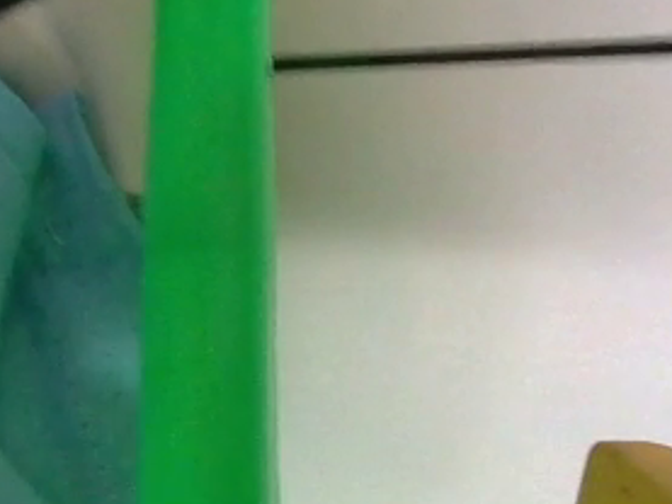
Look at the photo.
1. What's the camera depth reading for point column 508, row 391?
Somewhere near 0.196 m.
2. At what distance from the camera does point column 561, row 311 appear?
Its depth is about 0.198 m.
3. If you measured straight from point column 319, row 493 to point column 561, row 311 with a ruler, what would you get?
Around 0.059 m.
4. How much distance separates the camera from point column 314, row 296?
Around 0.206 m.
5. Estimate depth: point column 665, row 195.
About 0.199 m from the camera.
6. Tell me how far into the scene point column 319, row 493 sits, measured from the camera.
Maybe 0.198 m.
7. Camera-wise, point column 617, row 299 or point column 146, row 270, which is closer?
Point column 146, row 270, it seems.
